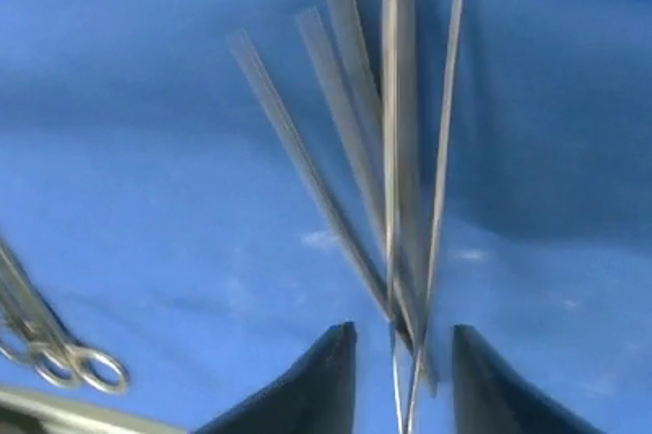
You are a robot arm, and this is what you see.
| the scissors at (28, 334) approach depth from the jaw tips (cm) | 7.4 |
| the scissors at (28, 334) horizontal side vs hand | left |
